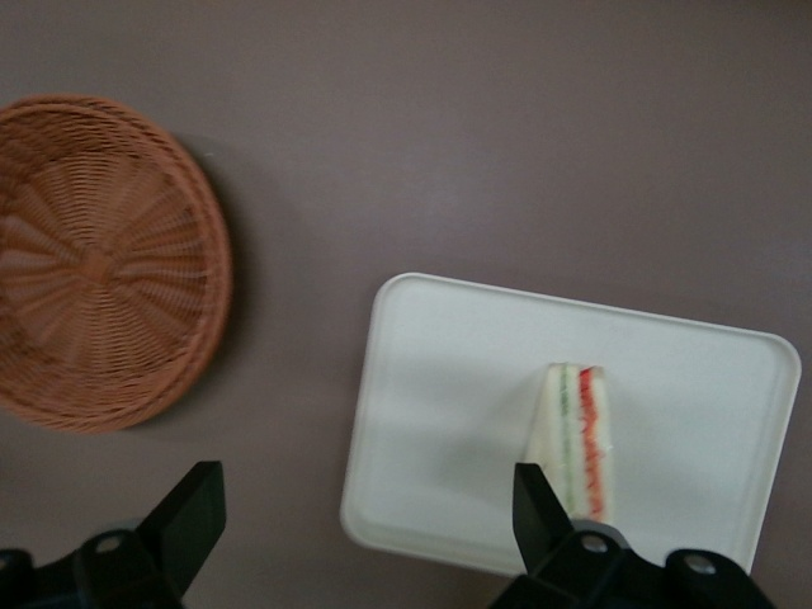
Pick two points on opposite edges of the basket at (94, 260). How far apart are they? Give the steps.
Actual size ≈ 27.7 cm
Edge pixels: (116, 103), (116, 429)
Apparent size = 429 - 103 = 326 px
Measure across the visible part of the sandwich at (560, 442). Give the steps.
Actual size ≈ 7.3 cm
Edge pixels: (527, 442), (610, 442)
Apparent size = 610 - 527 = 83 px
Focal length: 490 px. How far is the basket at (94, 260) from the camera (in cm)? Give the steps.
Depth = focal length × actual size / apparent size = 490 × 27.7 / 326 = 41.6 cm
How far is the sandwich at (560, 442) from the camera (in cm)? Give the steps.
Depth = focal length × actual size / apparent size = 490 × 7.3 / 83 = 43.1 cm
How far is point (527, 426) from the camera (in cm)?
45.6
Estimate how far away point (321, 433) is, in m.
0.474
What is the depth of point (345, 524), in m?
0.477
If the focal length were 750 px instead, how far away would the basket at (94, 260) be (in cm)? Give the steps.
Depth = focal length × actual size / apparent size = 750 × 27.7 / 326 = 63.7 cm
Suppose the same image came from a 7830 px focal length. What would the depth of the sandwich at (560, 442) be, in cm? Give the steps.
Depth = focal length × actual size / apparent size = 7830 × 7.3 / 83 = 688.7 cm
